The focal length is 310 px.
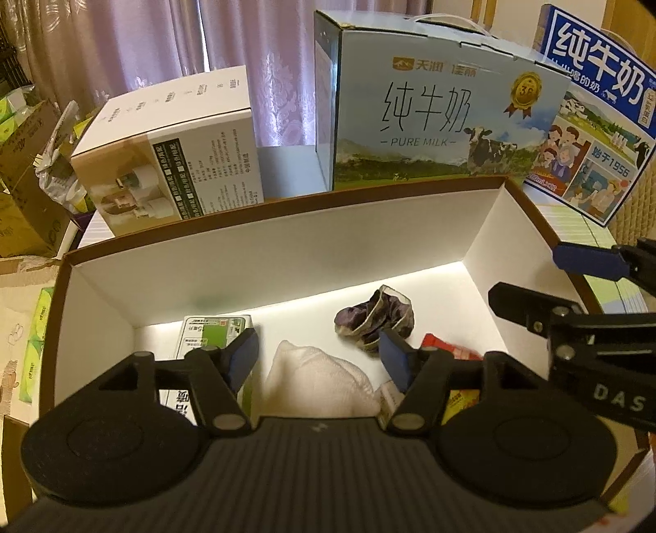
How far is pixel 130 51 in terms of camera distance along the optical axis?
0.85 meters

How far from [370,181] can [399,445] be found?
0.930 feet

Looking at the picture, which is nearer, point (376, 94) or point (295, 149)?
point (376, 94)

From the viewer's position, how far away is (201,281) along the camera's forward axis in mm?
218

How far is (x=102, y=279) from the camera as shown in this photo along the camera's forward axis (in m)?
0.18

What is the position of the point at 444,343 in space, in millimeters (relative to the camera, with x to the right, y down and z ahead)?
(101, 68, 227)

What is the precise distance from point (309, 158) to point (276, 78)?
0.90 m

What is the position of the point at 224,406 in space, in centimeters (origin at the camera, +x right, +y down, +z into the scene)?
(-2.3, 3.6, 6.6)

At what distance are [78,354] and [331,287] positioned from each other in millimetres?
213

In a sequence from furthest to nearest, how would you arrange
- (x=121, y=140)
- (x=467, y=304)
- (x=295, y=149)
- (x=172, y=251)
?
(x=295, y=149)
(x=467, y=304)
(x=121, y=140)
(x=172, y=251)

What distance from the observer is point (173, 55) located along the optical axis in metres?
0.92

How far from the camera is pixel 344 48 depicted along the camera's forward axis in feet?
0.62

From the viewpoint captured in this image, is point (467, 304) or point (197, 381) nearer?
point (197, 381)

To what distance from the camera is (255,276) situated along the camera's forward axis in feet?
0.75

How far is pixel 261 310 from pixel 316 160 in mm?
221

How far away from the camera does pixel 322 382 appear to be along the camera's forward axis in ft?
0.60

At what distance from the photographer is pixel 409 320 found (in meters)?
0.21

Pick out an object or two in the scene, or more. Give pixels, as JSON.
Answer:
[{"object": "blue poster", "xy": [594, 110]}, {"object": "yellow packet", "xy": [461, 399]}]
